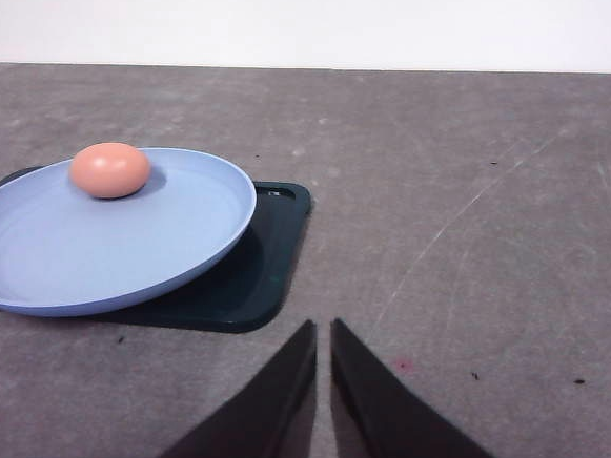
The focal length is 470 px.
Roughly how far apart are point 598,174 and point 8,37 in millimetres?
823

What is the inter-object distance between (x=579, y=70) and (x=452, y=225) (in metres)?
0.458

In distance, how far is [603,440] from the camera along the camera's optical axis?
0.216 metres

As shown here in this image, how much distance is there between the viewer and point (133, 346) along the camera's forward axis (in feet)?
0.898

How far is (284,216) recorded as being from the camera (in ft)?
1.216

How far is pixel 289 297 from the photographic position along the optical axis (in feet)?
0.988

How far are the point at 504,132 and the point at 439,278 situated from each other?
264 millimetres

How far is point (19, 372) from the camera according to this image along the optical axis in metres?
0.260

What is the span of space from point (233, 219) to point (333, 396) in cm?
25.5

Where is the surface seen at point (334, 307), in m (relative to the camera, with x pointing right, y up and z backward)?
(0.018, -0.048, -0.293)

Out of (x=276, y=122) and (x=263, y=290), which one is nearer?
(x=263, y=290)

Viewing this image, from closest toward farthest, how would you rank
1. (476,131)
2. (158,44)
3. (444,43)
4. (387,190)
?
(387,190) < (476,131) < (444,43) < (158,44)

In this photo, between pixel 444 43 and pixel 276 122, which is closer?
pixel 276 122

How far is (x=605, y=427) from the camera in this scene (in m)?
0.222

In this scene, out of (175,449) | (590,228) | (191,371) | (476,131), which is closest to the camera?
(175,449)

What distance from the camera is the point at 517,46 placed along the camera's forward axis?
0.651 meters

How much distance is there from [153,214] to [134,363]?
0.140 metres

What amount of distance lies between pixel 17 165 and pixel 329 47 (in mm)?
432

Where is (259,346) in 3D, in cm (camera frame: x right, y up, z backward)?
(-2.6, -6.6, -27.0)

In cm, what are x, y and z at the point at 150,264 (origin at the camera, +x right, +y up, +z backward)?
(-10.3, -2.3, -32.2)

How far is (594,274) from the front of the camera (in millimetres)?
311

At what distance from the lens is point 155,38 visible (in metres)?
0.713

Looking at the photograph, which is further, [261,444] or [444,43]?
[444,43]
